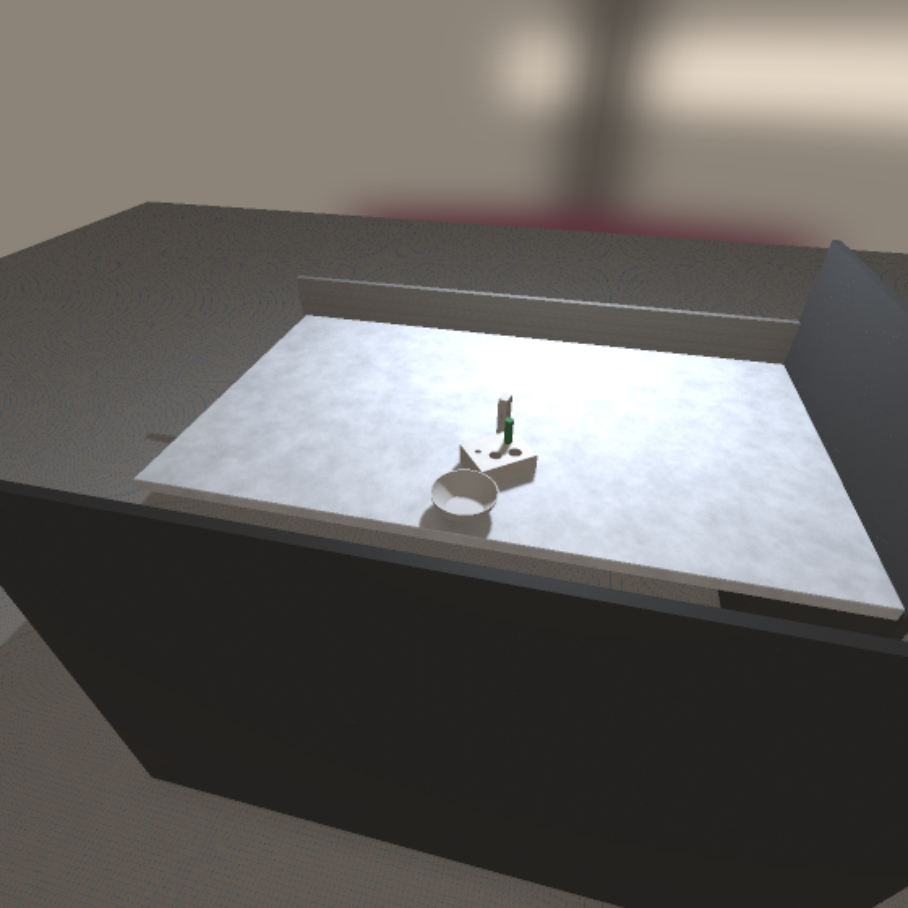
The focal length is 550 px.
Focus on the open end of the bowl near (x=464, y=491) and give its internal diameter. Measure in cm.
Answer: 13.0 cm
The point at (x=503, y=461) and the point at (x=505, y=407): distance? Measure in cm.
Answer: 14.2 cm
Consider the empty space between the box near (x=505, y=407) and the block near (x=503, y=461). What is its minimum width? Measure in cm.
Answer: 2.0 cm
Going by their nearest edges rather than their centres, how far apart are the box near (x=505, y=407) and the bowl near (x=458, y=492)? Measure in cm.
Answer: 18.1 cm
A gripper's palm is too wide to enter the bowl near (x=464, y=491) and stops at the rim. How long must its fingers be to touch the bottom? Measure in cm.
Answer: 4.6 cm
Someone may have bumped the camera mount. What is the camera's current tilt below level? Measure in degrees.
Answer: 38°
